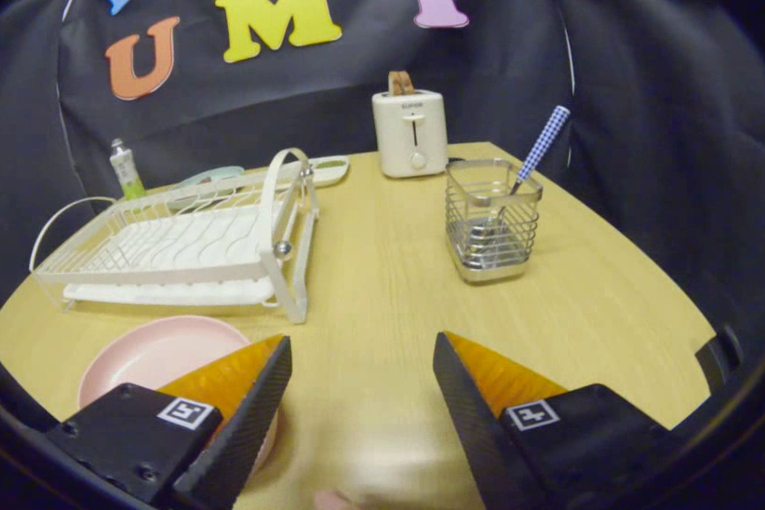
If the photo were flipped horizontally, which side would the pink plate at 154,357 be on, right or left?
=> right
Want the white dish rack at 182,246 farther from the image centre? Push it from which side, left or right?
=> right
